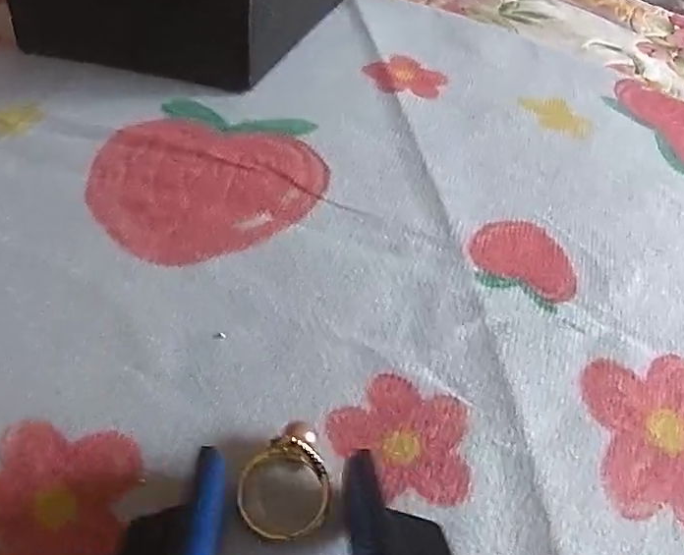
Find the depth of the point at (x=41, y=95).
22.0 cm
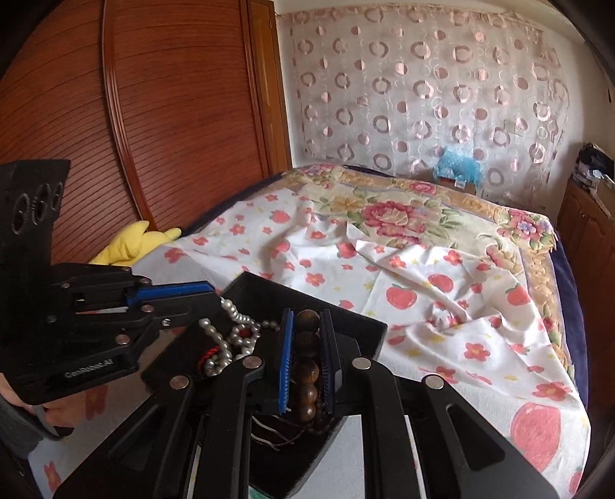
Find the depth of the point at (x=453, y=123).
126.0 cm
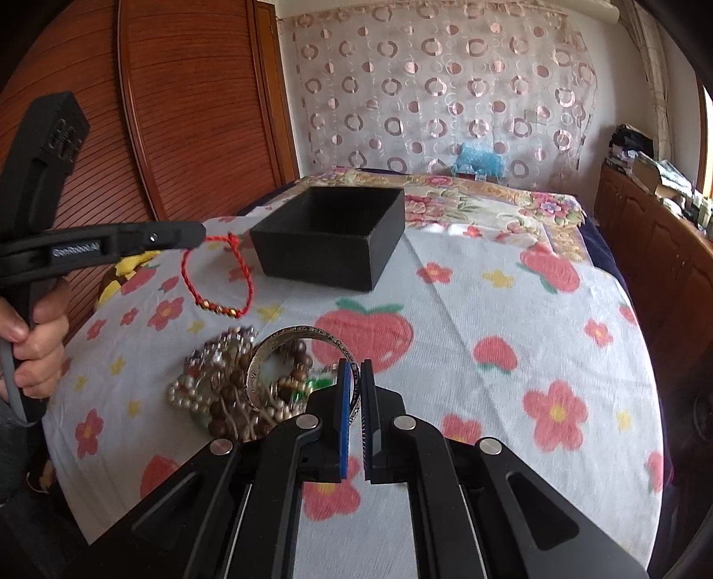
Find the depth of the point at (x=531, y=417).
13.9 cm
